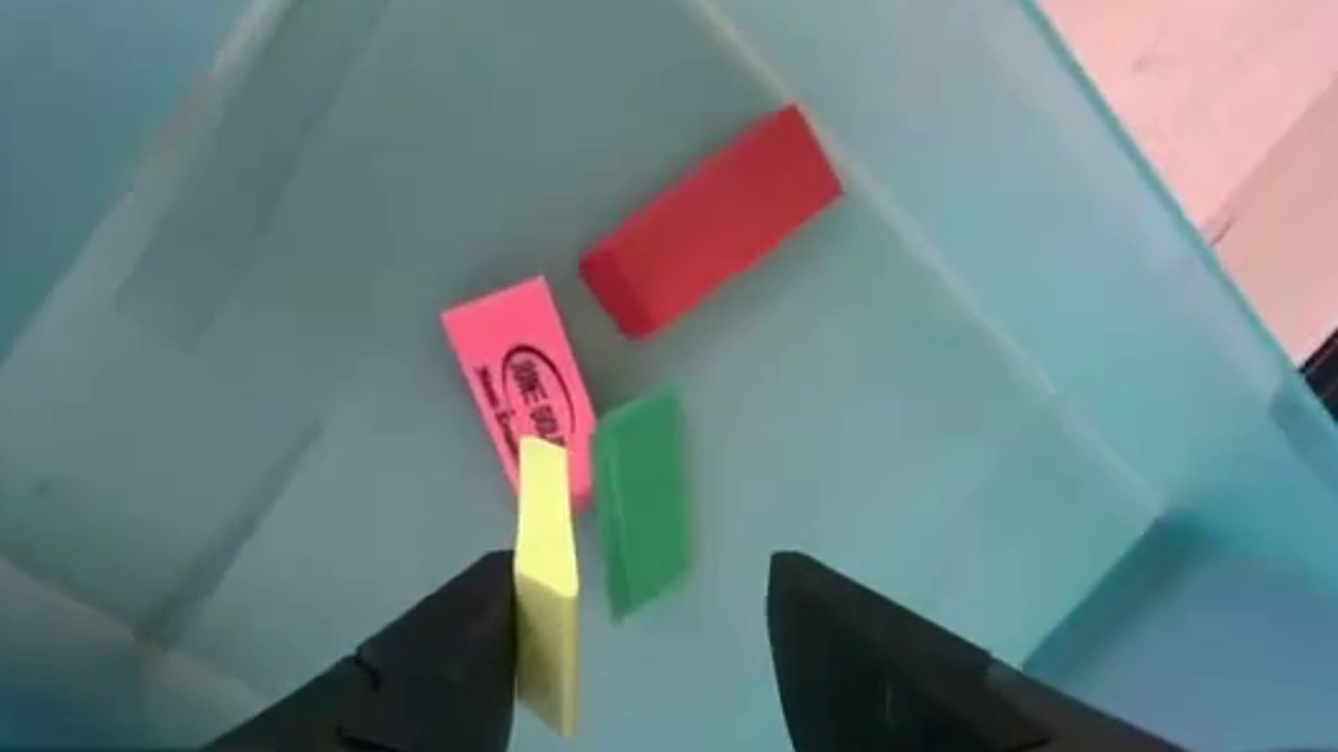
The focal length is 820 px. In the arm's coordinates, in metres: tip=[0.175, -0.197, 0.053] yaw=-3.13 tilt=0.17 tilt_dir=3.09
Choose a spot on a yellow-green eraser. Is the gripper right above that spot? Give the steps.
Yellow-green eraser: pixel (559, 599)
Spot straight below the gripper: (584, 445)
Offset right in the image ≈ -0.015 m
Offset up in the image ≈ 0.006 m (measured parallel to the ground, though from here the point appears below the landing spot)
Image right, in the arm's axes = (cos(yaw), sin(yaw)) = (cos(-3.13), sin(-3.13)) = (-1.000, -0.012)
Image up, in the arm's axes = (-sin(yaw), cos(yaw)) = (0.012, -1.000)
Move = offset right × image right + offset up × image up = -0.015 × (-1.000, -0.012) + 0.006 × (0.012, -1.000) = (0.015, -0.006) m
Target = tip + move = (0.175, -0.197) + (0.015, -0.006) = (0.190, -0.203) m
Distance to move = √(0.015² + (-0.006)²) = 0.016 m
Lined up (within 0.02 m)? 0.016 < 0.02, so yes
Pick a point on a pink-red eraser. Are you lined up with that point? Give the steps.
Pink-red eraser: pixel (761, 188)
Spot straight below the gripper: (584, 445)
Offset right in the image ≈ 0.035 m
Offset up in the image ≈ 0.049 m
Image right, in the arm's axes = (cos(yaw), sin(yaw)) = (cos(-3.13), sin(-3.13)) = (-1.000, -0.012)
Image up, in the arm's axes = (-sin(yaw), cos(yaw)) = (0.012, -1.000)
Move = offset right × image right + offset up × image up = 0.035 × (-1.000, -0.012) + 0.049 × (0.012, -1.000) = (-0.034, -0.049) m
Target = tip + move = (0.175, -0.197) + (-0.034, -0.049) = (0.141, -0.246) m
Distance to move = √((-0.034)² + (-0.049)²) = 0.060 m
Lined up (within 0.02 m)? 0.060 ≥ 0.02, so no
